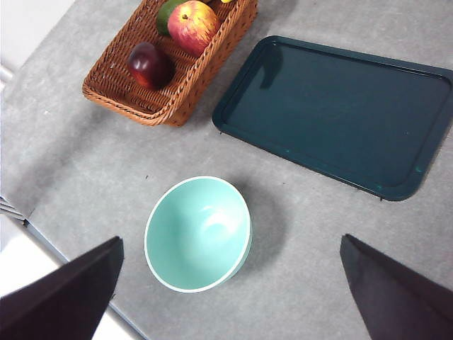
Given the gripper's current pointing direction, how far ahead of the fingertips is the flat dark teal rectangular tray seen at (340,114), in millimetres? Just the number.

272

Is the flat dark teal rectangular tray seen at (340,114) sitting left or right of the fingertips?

right

